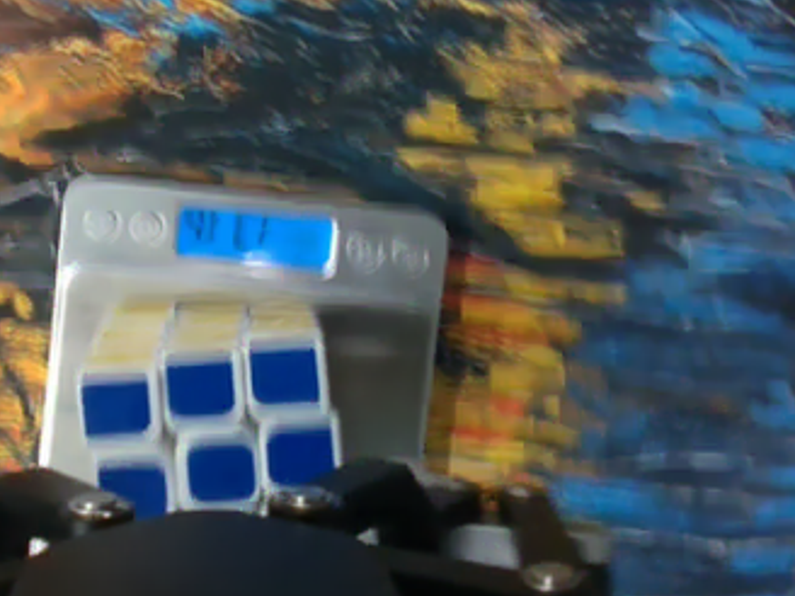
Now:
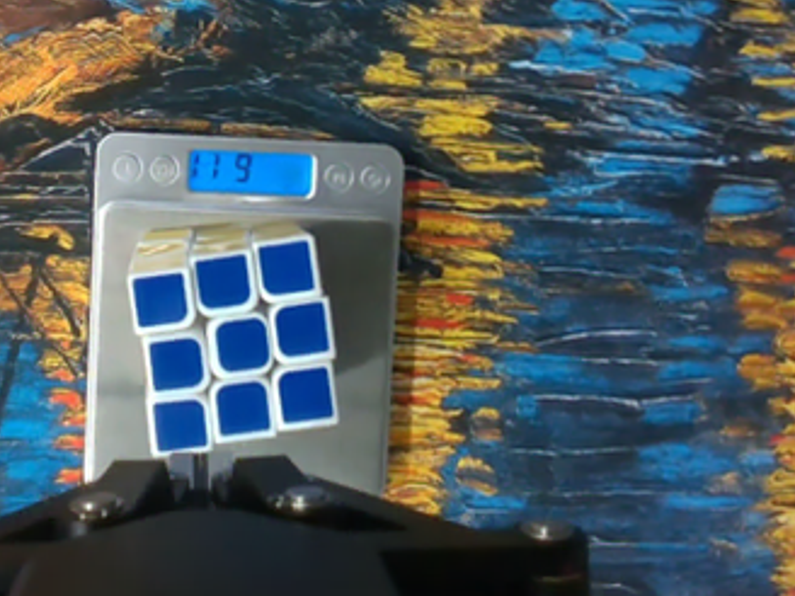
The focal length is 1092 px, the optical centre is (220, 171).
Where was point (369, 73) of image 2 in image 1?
[414, 126]
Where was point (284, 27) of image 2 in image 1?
[312, 64]
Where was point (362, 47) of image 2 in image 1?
[407, 92]
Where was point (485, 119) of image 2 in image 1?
[556, 192]
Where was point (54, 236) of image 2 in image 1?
[9, 300]
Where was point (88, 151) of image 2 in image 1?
[56, 201]
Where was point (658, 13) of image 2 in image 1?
[784, 72]
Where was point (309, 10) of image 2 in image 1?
[343, 44]
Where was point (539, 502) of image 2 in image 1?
out of view
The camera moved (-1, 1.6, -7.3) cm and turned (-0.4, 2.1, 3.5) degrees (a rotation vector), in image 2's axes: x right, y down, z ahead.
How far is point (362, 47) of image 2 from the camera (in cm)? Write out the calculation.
Match in image 1: (407, 92)
Lens distortion: small
Without the rotation = (407, 92) rotated by (0.4, -2.1, -3.5) degrees = (361, 75)
Shift in y = 75 − 47 = 28 px
Pixels from centre = 75 − 171 = -96 px
Depth = (focal length × move down − pixels from centre × move ahead) / shift = (1092 × 1.6 − (-96) × (-7.3)) / 28 = (1747.2 − 700.8) / 28 = 1046.4 / 28 = 37.4 cm
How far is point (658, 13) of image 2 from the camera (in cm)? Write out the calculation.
Match in image 1: (784, 72)
Lens distortion: small
Without the rotation = (784, 72) rotated by (0.4, -2.1, -3.5) degrees = (727, 34)
Shift in x = 727 − 658 = 69 px
Pixels from centre = 727 − 220 = 507 px
Depth = (focal length × move right − pixels from centre × move ahead) / shift = (1092 × (-1) − 507 × (-7.3)) / 69 = (-1092 − (-3701.1)) / 69 = 2609.1 / 69 = 37.8 cm
